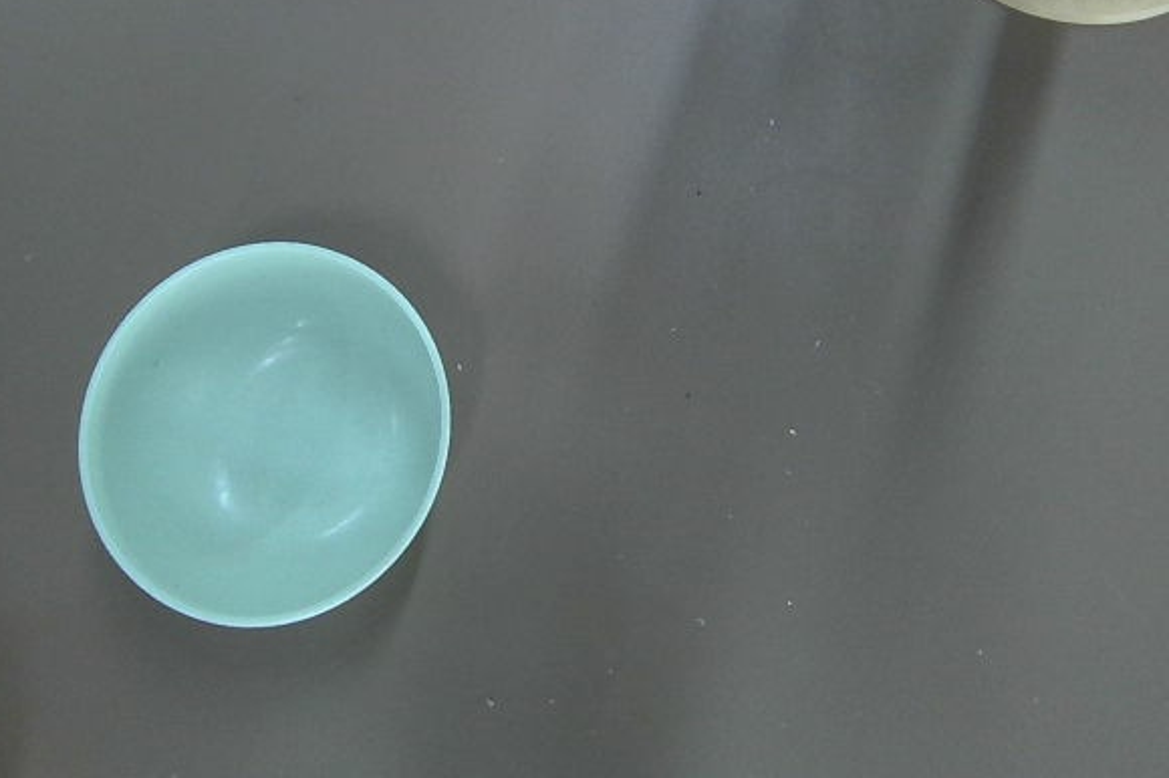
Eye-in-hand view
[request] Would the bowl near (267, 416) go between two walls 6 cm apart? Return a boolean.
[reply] false
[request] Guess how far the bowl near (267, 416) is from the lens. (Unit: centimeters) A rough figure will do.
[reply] 38
